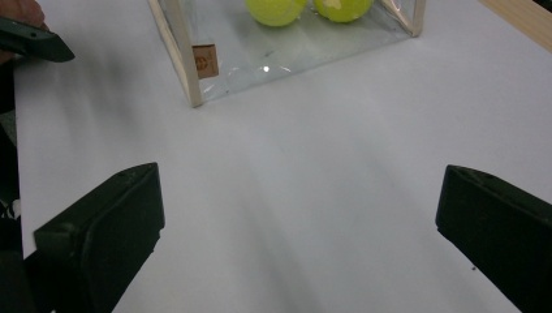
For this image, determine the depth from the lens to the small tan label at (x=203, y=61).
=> 22.3 cm
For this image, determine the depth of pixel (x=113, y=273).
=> 6.2 cm
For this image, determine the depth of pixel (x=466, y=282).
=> 18.5 cm
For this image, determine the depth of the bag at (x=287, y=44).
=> 29.4 cm
